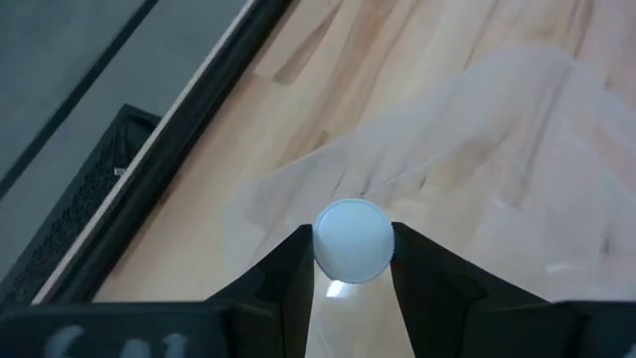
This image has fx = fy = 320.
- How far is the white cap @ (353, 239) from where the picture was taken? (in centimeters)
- 9.9 cm
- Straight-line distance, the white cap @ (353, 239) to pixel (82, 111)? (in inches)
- 69.4 in
